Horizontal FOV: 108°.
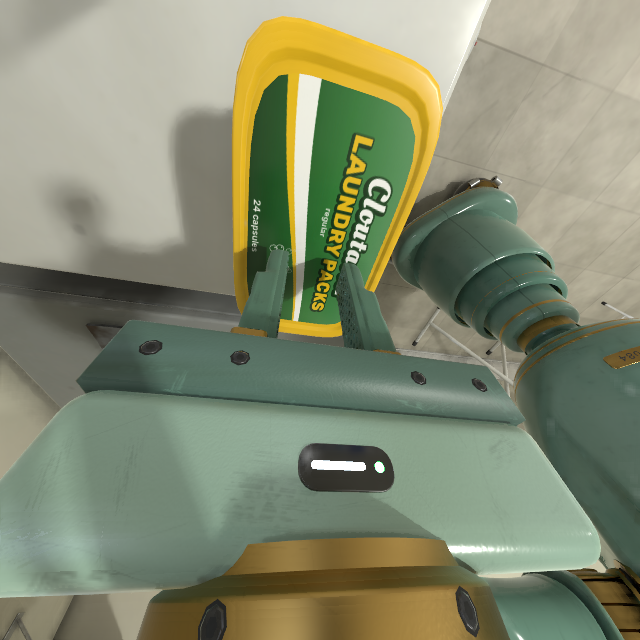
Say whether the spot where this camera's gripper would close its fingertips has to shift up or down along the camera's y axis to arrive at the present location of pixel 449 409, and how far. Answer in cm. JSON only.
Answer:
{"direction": "down", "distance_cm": 5.6}

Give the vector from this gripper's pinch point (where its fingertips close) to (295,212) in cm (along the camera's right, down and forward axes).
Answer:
(-1.1, -3.6, -0.3)

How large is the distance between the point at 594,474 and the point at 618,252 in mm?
1641

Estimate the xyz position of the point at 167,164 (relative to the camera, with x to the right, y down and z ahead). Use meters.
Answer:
(-0.147, -0.150, 0.223)

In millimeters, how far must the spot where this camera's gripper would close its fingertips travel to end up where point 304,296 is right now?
42

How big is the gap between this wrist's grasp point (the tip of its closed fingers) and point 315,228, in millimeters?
29

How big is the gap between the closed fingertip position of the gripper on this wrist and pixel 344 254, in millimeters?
31

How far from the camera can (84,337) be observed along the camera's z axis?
0.36 metres

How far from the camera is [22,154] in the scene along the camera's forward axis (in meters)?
0.21

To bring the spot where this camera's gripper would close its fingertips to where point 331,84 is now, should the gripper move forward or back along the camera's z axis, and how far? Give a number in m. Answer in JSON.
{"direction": "back", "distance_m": 0.040}

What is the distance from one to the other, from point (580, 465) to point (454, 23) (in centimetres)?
58.3

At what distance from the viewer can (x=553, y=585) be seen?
0.28 metres

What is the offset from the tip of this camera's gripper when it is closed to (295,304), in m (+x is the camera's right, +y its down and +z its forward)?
(-0.016, 0.019, 0.044)

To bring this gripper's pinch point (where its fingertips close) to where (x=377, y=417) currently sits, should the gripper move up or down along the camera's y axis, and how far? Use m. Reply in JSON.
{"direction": "down", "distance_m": 0.055}

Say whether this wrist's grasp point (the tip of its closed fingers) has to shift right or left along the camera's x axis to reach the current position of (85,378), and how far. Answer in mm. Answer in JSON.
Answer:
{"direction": "left", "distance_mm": 43}

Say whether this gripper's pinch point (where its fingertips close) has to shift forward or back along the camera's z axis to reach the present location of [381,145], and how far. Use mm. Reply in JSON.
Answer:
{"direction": "back", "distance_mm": 24}

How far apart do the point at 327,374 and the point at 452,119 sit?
1.22 metres

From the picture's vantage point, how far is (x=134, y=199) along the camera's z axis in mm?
241

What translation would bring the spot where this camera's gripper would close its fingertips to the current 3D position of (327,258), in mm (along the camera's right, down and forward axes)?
(10, -13, 18)

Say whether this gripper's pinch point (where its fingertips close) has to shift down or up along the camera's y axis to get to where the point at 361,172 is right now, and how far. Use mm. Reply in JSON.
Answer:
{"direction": "up", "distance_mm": 53}
